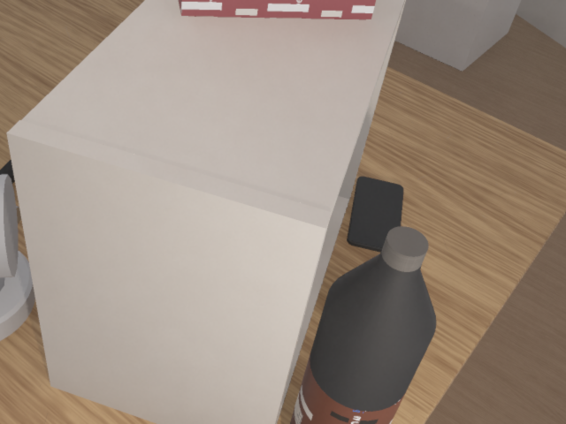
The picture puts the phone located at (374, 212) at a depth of 957mm.
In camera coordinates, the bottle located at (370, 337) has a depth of 500mm.
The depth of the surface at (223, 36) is 615mm.
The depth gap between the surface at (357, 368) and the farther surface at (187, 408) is 130mm.
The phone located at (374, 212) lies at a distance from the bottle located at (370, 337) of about 471mm.
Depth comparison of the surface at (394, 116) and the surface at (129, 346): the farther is the surface at (394, 116).
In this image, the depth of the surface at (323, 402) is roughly 570mm.
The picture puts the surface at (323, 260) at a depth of 863mm.
